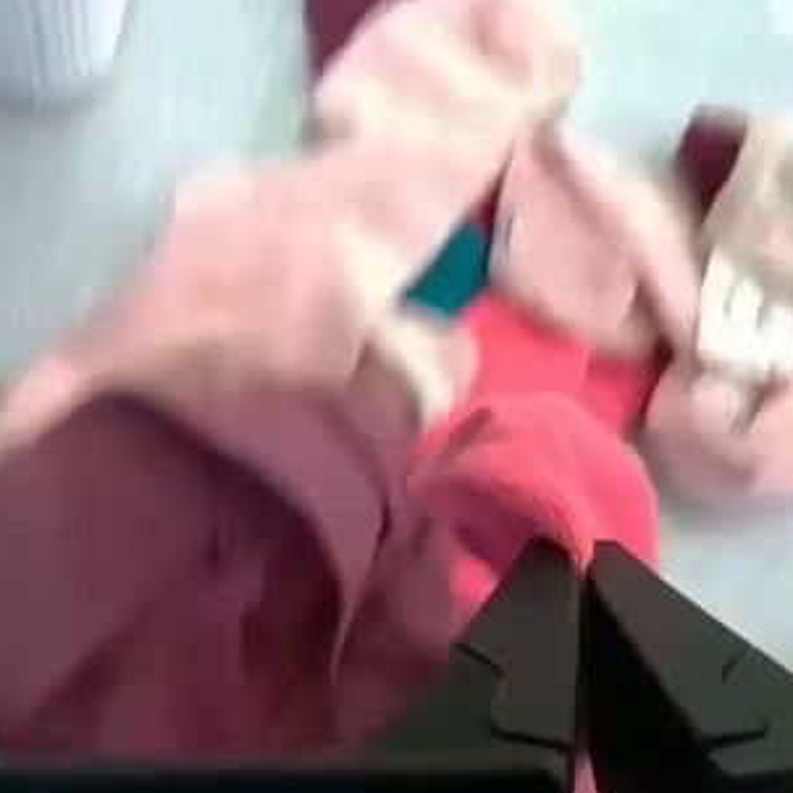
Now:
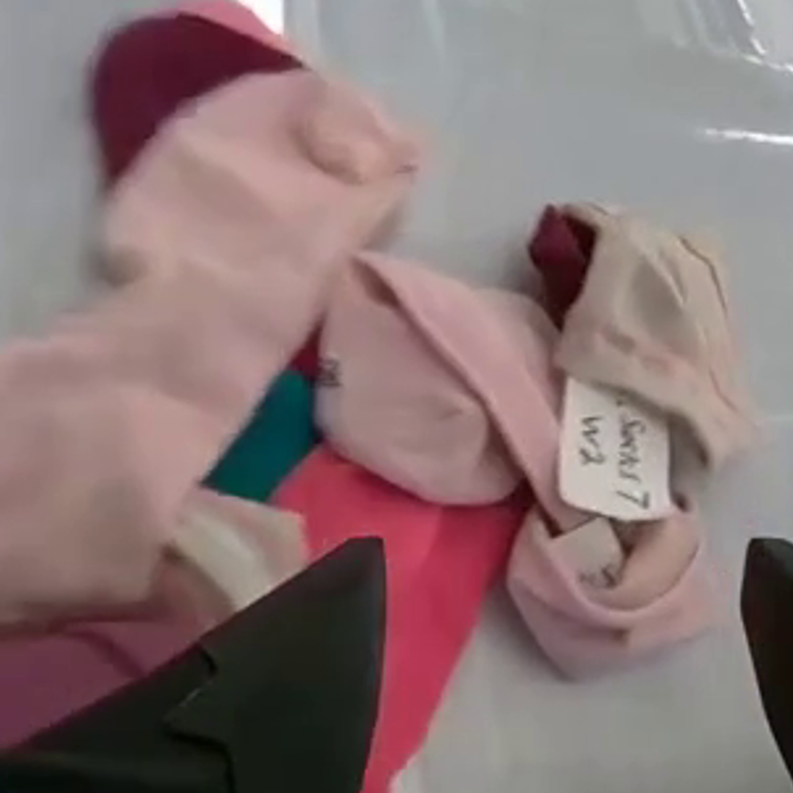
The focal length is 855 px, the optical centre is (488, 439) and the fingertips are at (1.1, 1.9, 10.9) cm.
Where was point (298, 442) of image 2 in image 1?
[474, 282]
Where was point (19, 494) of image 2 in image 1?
[254, 291]
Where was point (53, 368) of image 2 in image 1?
[282, 199]
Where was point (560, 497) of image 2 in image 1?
[700, 349]
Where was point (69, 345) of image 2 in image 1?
[294, 182]
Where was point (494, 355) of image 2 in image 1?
[643, 231]
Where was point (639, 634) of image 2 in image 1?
[765, 474]
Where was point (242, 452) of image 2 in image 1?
[429, 282]
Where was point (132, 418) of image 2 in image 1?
[341, 245]
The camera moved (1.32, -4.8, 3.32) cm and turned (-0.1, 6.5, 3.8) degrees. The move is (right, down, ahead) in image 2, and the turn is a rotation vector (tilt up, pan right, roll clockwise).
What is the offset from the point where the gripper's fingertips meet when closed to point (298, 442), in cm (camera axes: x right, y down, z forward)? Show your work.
Same point in image 1: (474, 282)
Lens distortion: small
Without the rotation = (474, 282) rotated by (0.1, -6.5, -3.8) degrees = (366, 284)
Disparity in y = 284 − 442 = -158 px
Pixels from centre = 284 − 439 = -155 px
Depth = (focal length × move down − pixels from centre × move ahead) / disparity = (855 × (-4.8) − (-155) × 3.32) / (-158) = (-4104 − (-514.6)) / (-158) = -3589.4 / (-158) = 22.7 cm
Right of the camera = (x − centre x) × depth / focal length = (298 − 488) × 22.7 / 855 = -5.0 cm
Down from the camera = (y − centre y) × depth / focal length = (442 − 439) × 22.7 / 855 = 0.1 cm
From the fingertips = (right, down, depth) − fingertips = (-5.0, 0.1, 22.7) − (1.1, 1.9, 10.9) = (-6.1, -1.8, 11.8) cm
Between the fingers? no
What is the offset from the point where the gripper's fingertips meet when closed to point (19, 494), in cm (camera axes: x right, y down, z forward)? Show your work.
Same point in image 1: (254, 291)
Lens distortion: small
Without the rotation = (254, 291) rotated by (0.1, -6.5, -3.8) degrees = (136, 303)
Disparity in y = 303 − 494 = -191 px
Pixels from centre = 303 − 439 = -136 px
Depth = (focal length × move down − pixels from centre × move ahead) / disparity = (855 × (-4.8) − (-136) × 3.32) / (-191) = (-4104 − (-451.52)) / (-191) = -3652.48 / (-191) = 19.1 cm
Right of the camera = (x − centre x) × depth / focal length = (19 − 488) × 19.1 / 855 = -10.5 cm
Down from the camera = (y − centre y) × depth / focal length = (494 − 439) × 19.1 / 855 = 1.2 cm
From the fingertips = (right, down, depth) − fingertips = (-10.5, 1.2, 19.1) − (1.1, 1.9, 10.9) = (-11.6, -0.7, 8.2) cm
Between the fingers? no
